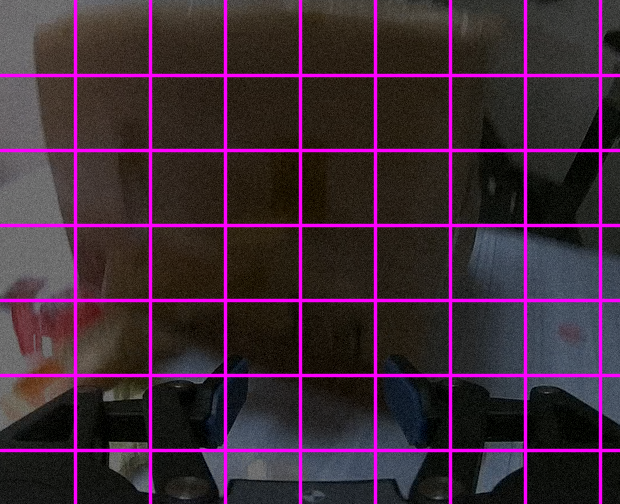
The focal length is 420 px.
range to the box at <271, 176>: 7.9 in
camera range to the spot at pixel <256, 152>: 7.8 in
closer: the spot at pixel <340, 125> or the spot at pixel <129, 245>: the spot at pixel <340, 125>
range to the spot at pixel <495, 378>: 10.5 in
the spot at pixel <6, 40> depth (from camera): 32.6 in
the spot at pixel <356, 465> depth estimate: 8.5 in
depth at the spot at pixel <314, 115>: 6.9 in
